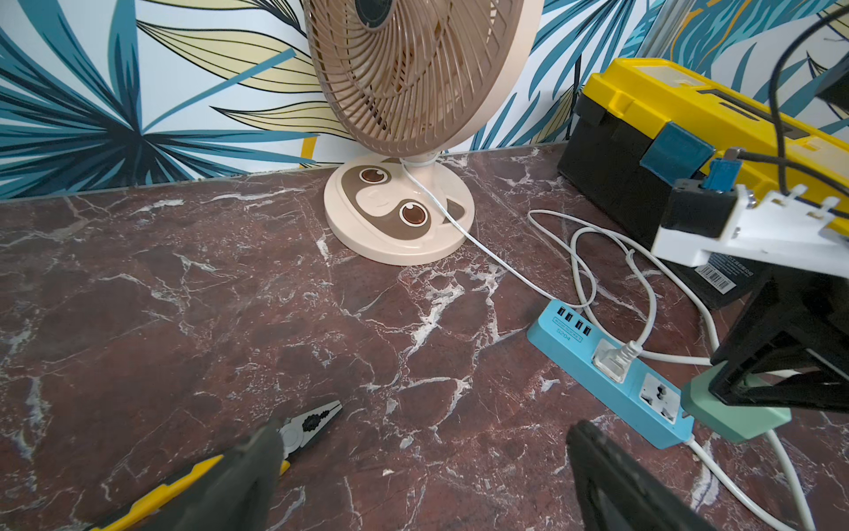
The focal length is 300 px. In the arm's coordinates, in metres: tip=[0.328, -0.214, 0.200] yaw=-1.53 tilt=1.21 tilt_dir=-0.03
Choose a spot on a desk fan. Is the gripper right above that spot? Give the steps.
Desk fan: at (412, 69)
Where the gripper would land: (382, 503)
Offset right in the picture ≈ -0.013 m (as if seen from straight overhead; perspective puts the point's pixel right of the landing spot)
Offset up in the picture ≈ 0.254 m
Picture right, in the arm's axes = (cos(yaw), sin(yaw)) = (cos(-1.53), sin(-1.53)) = (0.041, -0.999)
Picture up, in the arm's axes = (-sin(yaw), cos(yaw)) = (0.999, 0.041)
Move = offset right × picture right + offset up × picture up = -0.013 × (0.041, -0.999) + 0.254 × (0.999, 0.041) = (0.253, 0.023) m
Target = tip + move = (0.328, -0.214) + (0.253, 0.023) = (0.581, -0.191) m
Length of the move = √(0.253² + 0.023²) = 0.254 m
Lined up (within 0.02 m)? 0.254 ≥ 0.02, so no
